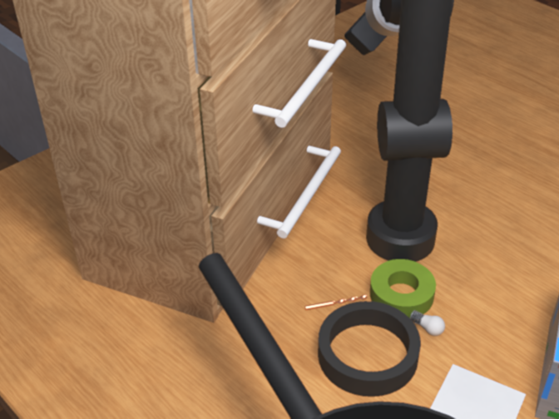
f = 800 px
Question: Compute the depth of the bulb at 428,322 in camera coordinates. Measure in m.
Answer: about 0.775 m

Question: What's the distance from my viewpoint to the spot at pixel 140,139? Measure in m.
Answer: about 0.681 m

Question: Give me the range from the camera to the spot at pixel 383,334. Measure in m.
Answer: about 0.787 m

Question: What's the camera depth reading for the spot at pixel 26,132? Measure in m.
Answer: about 2.215 m

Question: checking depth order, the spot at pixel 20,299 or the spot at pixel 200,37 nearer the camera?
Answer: the spot at pixel 200,37

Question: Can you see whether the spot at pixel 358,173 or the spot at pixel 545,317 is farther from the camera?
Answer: the spot at pixel 358,173

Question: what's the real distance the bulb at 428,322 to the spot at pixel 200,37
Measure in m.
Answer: about 0.359 m

